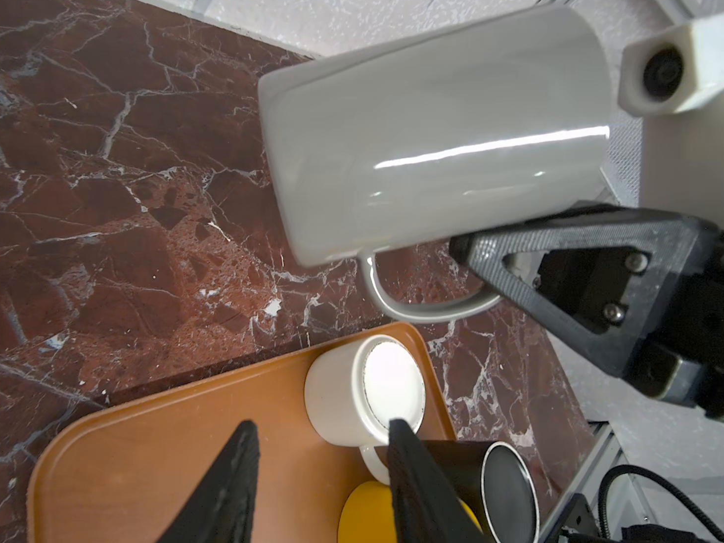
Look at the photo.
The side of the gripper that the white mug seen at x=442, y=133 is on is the right.
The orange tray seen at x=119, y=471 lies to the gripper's left.
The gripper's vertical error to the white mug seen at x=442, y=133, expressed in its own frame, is 7.0 cm up.
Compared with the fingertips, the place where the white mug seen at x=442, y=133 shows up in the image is higher.
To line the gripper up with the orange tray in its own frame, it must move 14.1 cm down.
